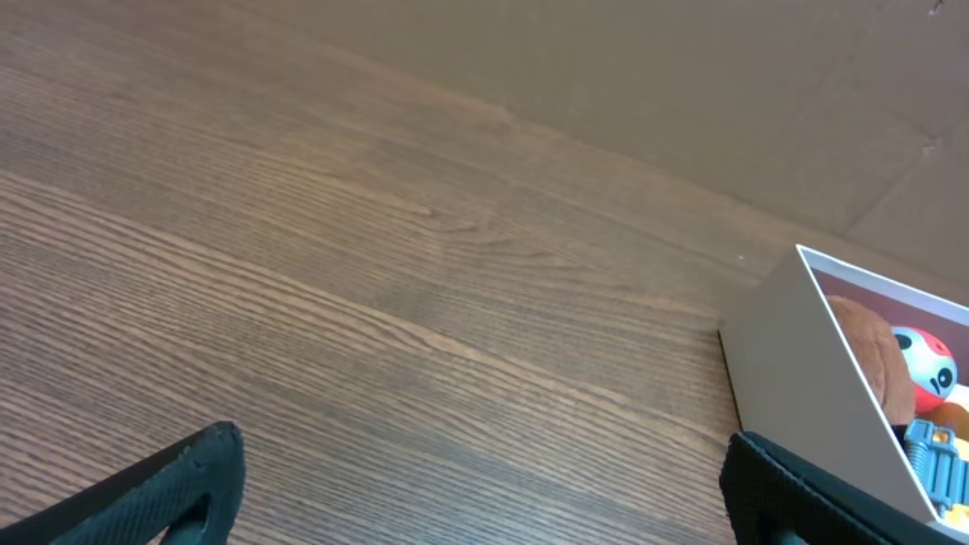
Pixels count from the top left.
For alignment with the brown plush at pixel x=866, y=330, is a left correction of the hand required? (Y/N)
N

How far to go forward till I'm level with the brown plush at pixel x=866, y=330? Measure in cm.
Approx. 17.5 centimetres.

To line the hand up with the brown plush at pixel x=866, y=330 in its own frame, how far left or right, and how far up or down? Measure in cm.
22.6 centimetres right, then 8.5 centimetres down.

